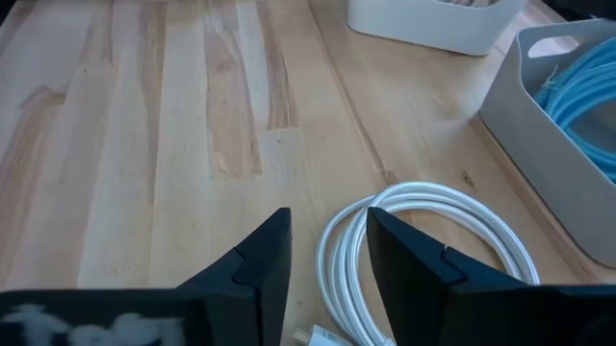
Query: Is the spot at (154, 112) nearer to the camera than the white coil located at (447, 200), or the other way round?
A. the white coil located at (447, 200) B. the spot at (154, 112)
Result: A
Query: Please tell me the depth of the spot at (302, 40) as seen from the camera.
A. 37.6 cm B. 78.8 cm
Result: A
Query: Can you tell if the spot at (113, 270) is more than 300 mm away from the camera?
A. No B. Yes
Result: A
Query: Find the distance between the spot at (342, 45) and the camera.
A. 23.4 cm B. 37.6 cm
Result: B
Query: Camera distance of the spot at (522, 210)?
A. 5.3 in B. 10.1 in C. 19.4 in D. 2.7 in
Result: B
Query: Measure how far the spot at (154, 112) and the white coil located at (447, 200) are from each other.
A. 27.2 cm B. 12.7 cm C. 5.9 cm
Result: A
